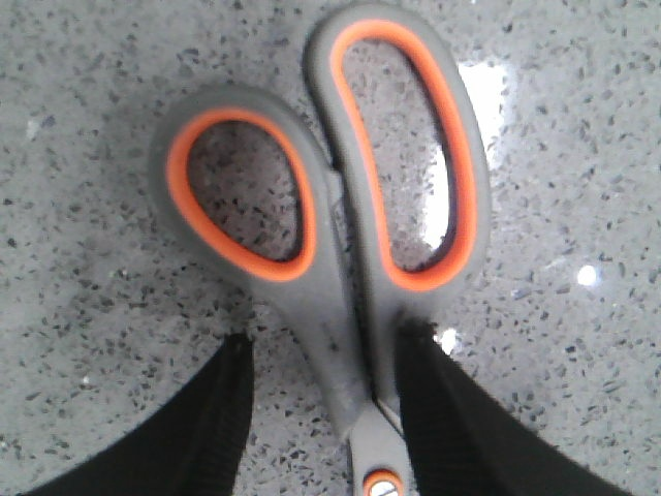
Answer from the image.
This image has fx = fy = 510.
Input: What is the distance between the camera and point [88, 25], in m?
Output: 0.123
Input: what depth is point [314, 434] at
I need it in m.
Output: 0.140
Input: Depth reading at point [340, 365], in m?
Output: 0.126
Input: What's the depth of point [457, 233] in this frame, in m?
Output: 0.126
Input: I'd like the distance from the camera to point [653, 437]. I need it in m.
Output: 0.140
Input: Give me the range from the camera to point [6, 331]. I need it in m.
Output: 0.135
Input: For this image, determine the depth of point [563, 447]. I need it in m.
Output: 0.140
